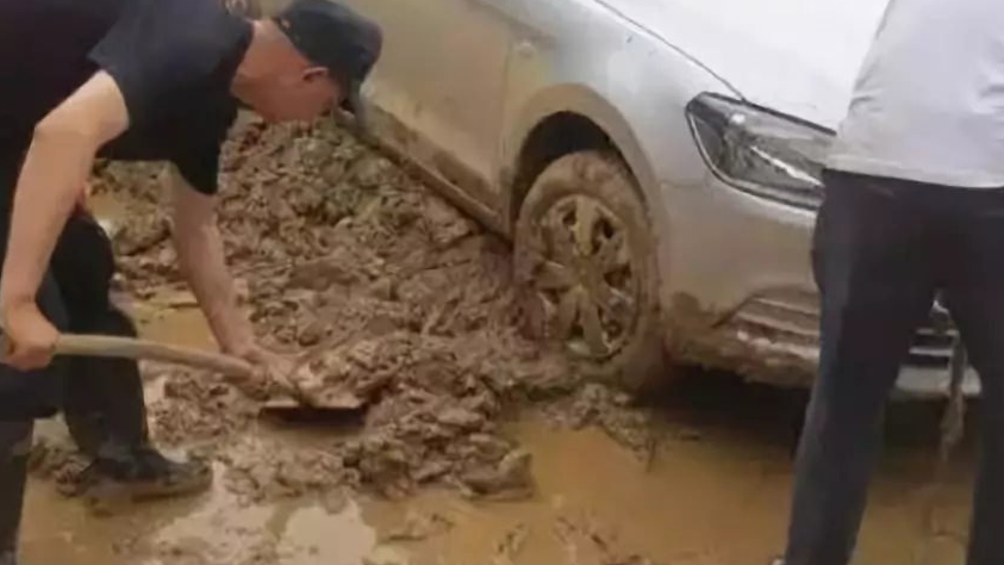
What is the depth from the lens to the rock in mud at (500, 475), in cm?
422.3
